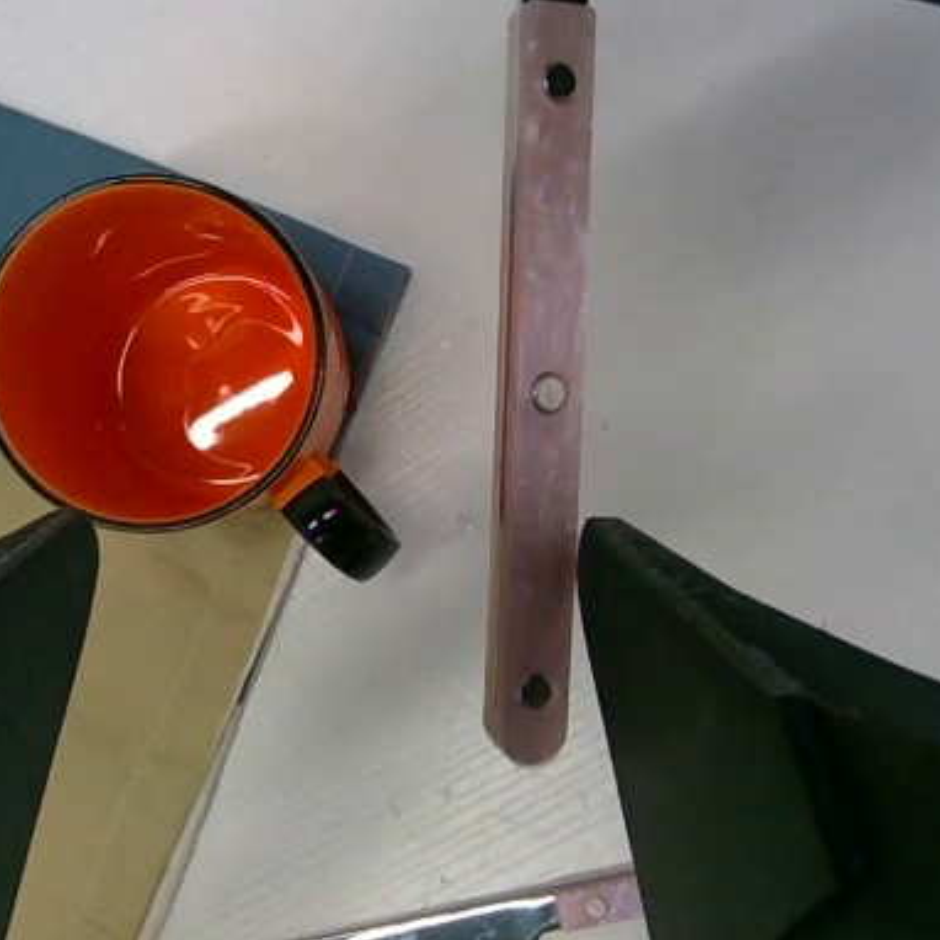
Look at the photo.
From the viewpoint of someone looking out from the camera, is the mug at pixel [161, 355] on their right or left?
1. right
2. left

2. left

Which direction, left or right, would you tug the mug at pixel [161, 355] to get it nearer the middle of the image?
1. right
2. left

1. right

